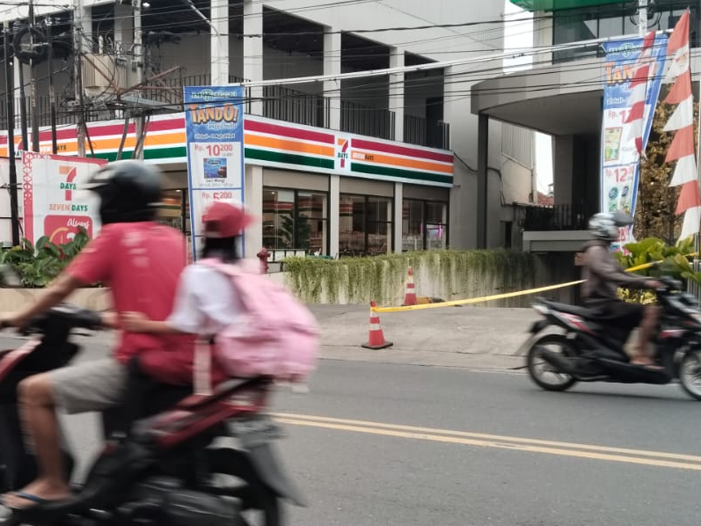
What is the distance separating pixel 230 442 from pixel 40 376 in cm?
90

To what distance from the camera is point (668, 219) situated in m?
24.5

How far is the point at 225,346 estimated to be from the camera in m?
3.81

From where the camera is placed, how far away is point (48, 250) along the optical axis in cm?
1866

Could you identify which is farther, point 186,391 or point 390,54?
point 390,54

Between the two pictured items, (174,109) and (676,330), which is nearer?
(676,330)

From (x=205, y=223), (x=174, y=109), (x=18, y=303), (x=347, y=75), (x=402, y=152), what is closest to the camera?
(x=205, y=223)

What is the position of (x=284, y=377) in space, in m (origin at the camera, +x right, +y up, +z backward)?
(-0.25, -0.44, -3.83)

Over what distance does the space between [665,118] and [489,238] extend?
1718cm

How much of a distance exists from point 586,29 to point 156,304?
35.2 m

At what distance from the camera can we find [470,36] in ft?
128

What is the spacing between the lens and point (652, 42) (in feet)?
58.0

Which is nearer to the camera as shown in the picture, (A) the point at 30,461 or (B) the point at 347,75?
(A) the point at 30,461

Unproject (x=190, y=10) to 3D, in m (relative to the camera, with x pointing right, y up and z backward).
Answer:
(-4.46, 7.04, -28.13)

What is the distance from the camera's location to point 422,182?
35818 millimetres

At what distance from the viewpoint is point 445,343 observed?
15.1 meters

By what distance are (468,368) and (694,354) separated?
3430 millimetres

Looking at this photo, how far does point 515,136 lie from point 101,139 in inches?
951

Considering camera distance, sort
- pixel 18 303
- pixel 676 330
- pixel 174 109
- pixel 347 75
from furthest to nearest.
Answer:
1. pixel 174 109
2. pixel 347 75
3. pixel 18 303
4. pixel 676 330

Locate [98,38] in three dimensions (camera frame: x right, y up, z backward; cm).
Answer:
(-632, 567, -2513)

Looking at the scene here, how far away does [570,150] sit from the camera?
137ft

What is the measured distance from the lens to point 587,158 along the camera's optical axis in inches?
1644

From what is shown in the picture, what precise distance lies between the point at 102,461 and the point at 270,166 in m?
24.2
